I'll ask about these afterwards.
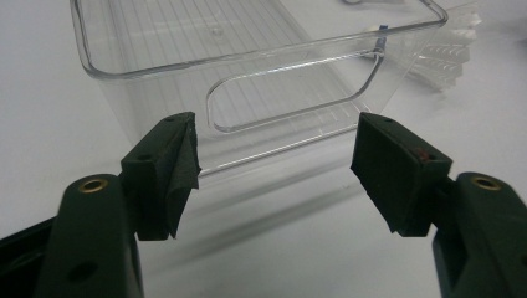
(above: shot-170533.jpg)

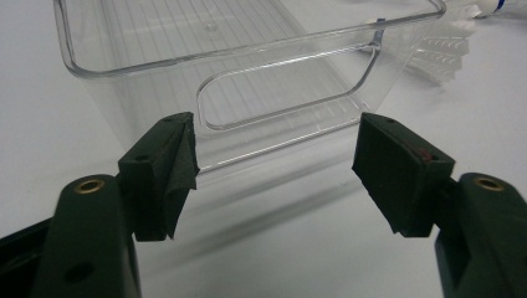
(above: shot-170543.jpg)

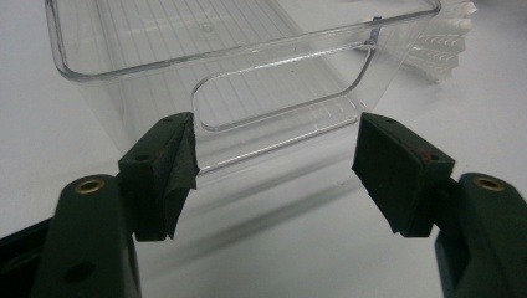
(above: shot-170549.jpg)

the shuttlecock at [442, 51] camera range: 0.187 m
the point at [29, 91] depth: 0.174 m
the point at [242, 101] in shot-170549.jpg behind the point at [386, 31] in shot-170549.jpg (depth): 0.066 m
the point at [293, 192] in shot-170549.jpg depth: 0.153 m
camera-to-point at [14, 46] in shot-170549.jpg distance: 0.195 m
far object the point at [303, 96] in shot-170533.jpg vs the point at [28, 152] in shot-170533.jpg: The point at [303, 96] in shot-170533.jpg
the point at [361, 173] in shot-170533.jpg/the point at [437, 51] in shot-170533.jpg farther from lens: The point at [437, 51] in shot-170533.jpg
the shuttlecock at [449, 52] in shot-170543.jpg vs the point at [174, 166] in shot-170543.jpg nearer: The point at [174, 166] in shot-170543.jpg
